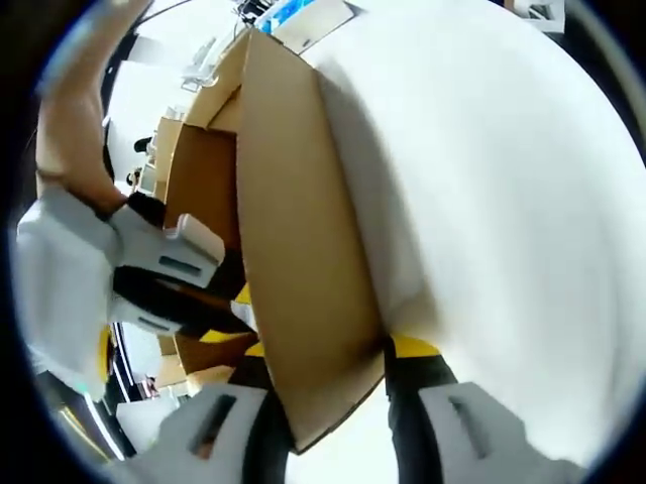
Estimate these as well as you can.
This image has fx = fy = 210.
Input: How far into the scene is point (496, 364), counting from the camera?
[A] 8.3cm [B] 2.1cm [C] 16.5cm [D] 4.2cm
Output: [A] 8.3cm
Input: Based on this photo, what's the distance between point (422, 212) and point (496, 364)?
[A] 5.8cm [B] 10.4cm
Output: [B] 10.4cm
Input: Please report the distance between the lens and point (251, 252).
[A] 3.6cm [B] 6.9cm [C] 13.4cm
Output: [B] 6.9cm
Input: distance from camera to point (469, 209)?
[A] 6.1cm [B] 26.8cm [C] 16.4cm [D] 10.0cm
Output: [D] 10.0cm
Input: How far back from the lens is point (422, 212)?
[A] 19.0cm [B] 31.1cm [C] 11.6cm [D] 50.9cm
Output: [C] 11.6cm
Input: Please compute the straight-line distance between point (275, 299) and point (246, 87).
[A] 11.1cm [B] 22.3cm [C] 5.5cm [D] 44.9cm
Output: [A] 11.1cm
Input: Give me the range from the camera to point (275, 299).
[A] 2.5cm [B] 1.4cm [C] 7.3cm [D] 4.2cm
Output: [C] 7.3cm
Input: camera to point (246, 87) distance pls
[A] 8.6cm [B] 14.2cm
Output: [A] 8.6cm
